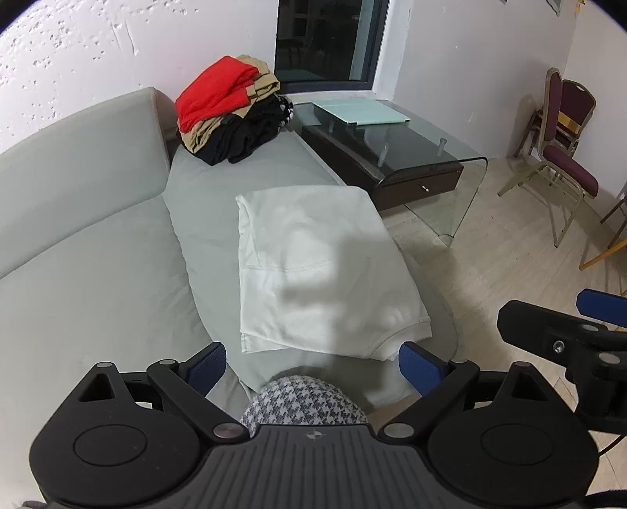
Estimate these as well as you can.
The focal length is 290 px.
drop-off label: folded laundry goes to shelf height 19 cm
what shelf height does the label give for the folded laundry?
19 cm
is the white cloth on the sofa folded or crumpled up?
it's folded and laid fairly flat.
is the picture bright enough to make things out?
yes, it's well lit
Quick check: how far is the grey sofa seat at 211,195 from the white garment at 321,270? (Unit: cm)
25.5 cm
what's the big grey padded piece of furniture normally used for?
it's a sofa, used for sitting or lounging on.
